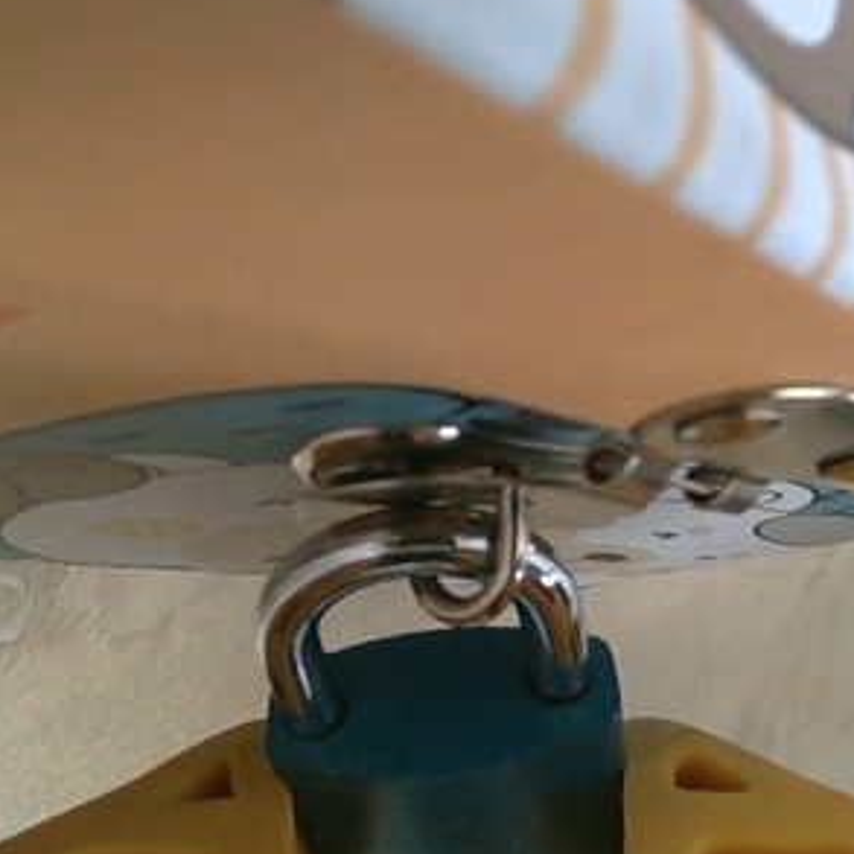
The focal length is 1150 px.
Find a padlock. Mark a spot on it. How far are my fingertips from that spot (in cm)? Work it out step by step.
Where the fingertips would meet: pixel (474, 796), depth ≈ 9.3 cm
Padlock: pixel (450, 759), depth ≈ 7.8 cm
Ahead = object depth - fingertip depth = 7.8 - 9.3 = -1.5 cm
Right of the fingertips ≈ -0.2 cm
Down from the fingertips ≈ -0.8 cm
Distance = √(ahead² + right² + down²) = √((-1.5)² + (-0.2)² + (-0.8)²) = 1.7 cm
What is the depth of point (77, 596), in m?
0.137
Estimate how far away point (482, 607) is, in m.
0.079
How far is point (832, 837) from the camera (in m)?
0.071
